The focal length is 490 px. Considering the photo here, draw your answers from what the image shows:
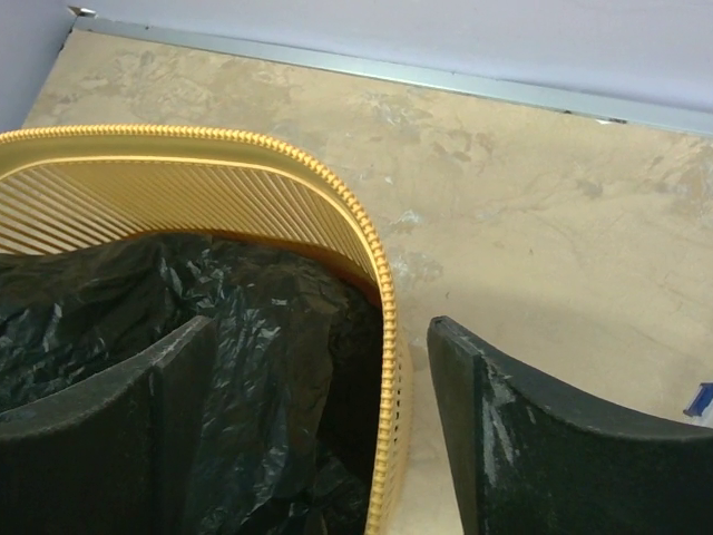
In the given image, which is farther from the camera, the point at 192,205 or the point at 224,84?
the point at 224,84

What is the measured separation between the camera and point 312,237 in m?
0.22

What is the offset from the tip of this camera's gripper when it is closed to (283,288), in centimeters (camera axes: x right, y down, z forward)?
(-2.2, -1.9, 7.0)

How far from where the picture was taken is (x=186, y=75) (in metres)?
0.59

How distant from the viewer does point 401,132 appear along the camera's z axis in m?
0.51

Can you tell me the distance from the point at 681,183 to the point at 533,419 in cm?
44.8

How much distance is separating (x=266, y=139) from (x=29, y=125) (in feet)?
2.08

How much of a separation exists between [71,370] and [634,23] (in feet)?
1.54

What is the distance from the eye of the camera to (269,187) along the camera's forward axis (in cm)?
20.1

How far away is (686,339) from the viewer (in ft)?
1.31

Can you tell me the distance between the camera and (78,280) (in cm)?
21.3

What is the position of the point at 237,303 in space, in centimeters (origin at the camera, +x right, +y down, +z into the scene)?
(-5.4, 1.6, 21.5)

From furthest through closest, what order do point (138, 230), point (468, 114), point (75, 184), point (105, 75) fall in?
point (105, 75), point (468, 114), point (138, 230), point (75, 184)

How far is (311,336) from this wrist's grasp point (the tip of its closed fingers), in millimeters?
59

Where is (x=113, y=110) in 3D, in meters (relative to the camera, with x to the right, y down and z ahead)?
(-0.314, -0.202, 0.604)

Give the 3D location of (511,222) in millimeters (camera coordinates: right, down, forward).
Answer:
(142, -41, 456)

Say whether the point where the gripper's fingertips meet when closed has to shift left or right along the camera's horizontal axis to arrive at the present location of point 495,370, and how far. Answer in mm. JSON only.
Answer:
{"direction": "right", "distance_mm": 39}

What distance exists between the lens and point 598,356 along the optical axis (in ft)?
1.34

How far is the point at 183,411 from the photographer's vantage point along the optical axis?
110mm

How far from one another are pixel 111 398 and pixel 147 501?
24 mm

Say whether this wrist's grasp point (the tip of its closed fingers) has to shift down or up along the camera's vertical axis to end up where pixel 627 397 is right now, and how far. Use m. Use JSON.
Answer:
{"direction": "down", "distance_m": 0.076}

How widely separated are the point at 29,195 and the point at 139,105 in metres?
0.41

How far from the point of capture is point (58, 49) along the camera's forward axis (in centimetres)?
69.7

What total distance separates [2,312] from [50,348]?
0.98 inches

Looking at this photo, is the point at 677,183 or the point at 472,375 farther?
the point at 677,183

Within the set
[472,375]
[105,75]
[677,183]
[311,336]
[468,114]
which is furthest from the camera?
[105,75]

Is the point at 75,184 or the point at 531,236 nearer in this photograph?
the point at 75,184
